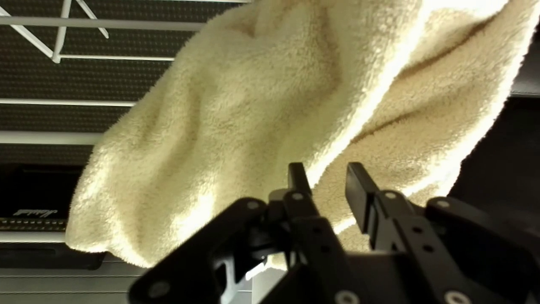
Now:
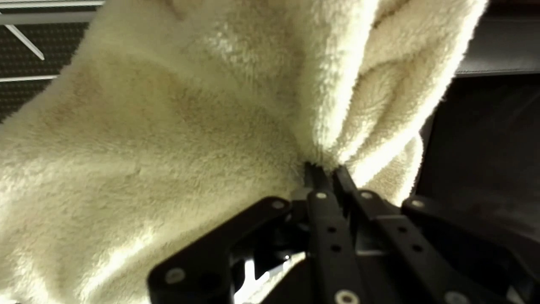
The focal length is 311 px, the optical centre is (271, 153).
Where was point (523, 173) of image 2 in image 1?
out of view
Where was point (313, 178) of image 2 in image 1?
moved
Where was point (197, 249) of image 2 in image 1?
on the gripper
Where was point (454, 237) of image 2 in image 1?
on the gripper
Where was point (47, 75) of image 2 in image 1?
[109, 53]
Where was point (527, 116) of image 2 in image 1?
out of view
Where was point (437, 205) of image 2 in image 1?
on the gripper
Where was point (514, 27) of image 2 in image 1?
out of view
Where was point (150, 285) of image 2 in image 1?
on the gripper
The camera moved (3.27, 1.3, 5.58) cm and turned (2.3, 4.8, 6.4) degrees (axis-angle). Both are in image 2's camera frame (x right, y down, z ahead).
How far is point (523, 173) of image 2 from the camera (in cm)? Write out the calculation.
Same point in image 1: out of view, so can't triangulate
Estimated depth: about 75.6 cm
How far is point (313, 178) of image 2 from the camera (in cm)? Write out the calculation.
Same point in image 1: it moved, so can't triangulate
Estimated depth: about 14.8 cm
